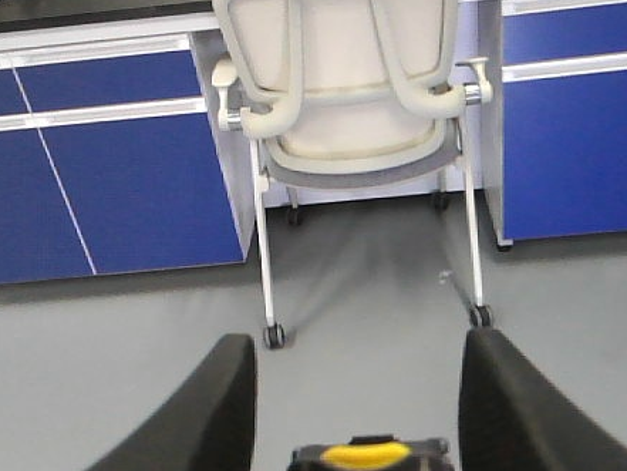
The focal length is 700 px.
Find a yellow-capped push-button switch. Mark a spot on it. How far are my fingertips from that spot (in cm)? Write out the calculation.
Where the fingertips would meet: at (362, 379), depth ≈ 12.0 cm
Yellow-capped push-button switch: at (367, 456), depth ≈ 10.5 cm
Forward = object depth - fingertip depth = 10.5 - 12.0 = -1.5 cm
Right of the fingertips ≈ 0.1 cm
Down from the fingertips ≈ 0.8 cm
Straight-line distance = sqrt(forward^2 + right^2 + down^2) = sqrt((-1.5)^2 + 0.1^2 + 0.8^2) = 1.7 cm
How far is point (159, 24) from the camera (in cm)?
147.5
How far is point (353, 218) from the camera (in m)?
2.079
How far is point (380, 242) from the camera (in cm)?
196.1
